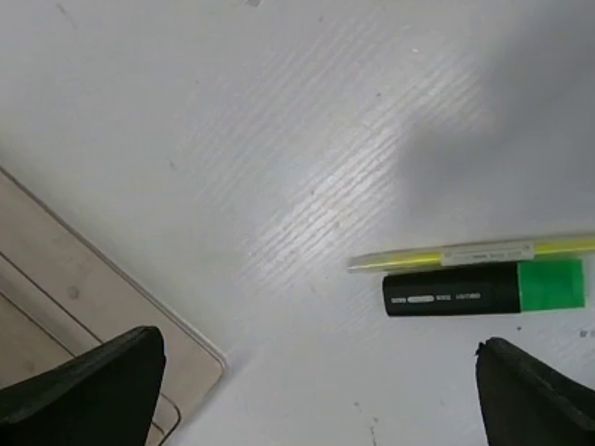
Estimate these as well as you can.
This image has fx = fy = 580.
Q1. Camera distance of the spot at pixel (384, 359) (mm)? Digits only.
A1. 338

Q2. What distance separates the spot at pixel (539, 380) from the camera (mm)? Digits only.
A2. 103

Q3. I want to know how far the spot at pixel (262, 278) is from the camera. I need it in mm. Digits only.
A3. 352

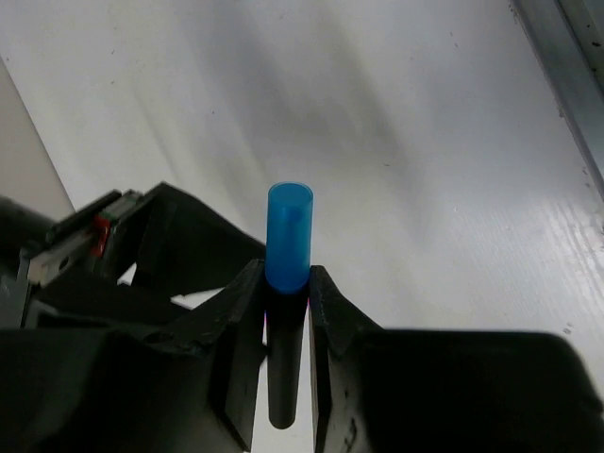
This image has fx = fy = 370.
Q4. Camera distance of the spot at pixel (225, 71) (mm)? Digits only.
A4. 339

Q5. What distance separates the spot at pixel (260, 145) from the camera (mm)? Digits only.
A5. 341

Q6. I want to know how far the spot at pixel (530, 423) is from the camera. I need it in mm. Digits only.
A6. 30

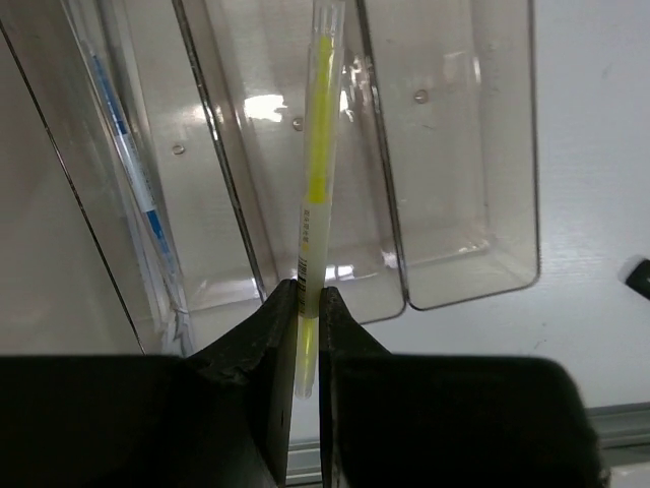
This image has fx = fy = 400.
Q7. Camera distance of the spot at pixel (631, 22) (mm)? Digits only.
A7. 241

Q8. What distance separates the spot at pixel (595, 82) from the camera (mm)? Digits only.
A8. 252

Q9. I want to know how far the spot at pixel (185, 329) is from the camera. I need it in mm. Digits only.
A9. 294

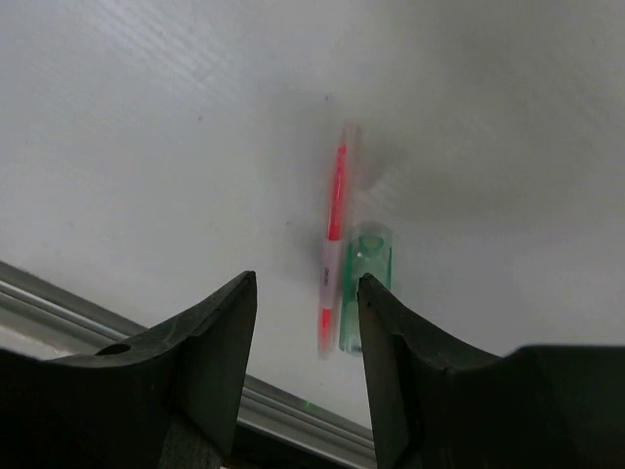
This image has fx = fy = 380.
Q10. Camera distance of the spot at pixel (211, 237) (mm)? Digits only.
A10. 191

Q11. What distance separates the spot at pixel (119, 28) from the camera (mm)? Digits only.
A11. 132

Q12. I want to know how far the spot at pixel (366, 325) is from the camera. I need it in mm. Digits only.
A12. 116

